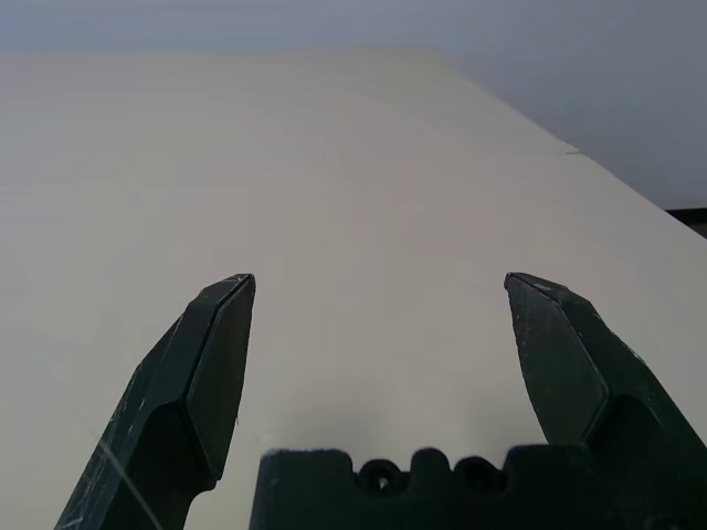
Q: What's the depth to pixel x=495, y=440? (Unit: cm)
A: 17 cm
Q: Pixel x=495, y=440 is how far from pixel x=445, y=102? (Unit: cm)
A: 45 cm
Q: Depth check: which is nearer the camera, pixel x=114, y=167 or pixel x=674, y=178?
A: Pixel x=114, y=167
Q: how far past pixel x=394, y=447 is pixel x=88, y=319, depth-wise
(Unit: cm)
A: 6 cm
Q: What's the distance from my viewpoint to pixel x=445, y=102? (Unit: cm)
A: 53 cm
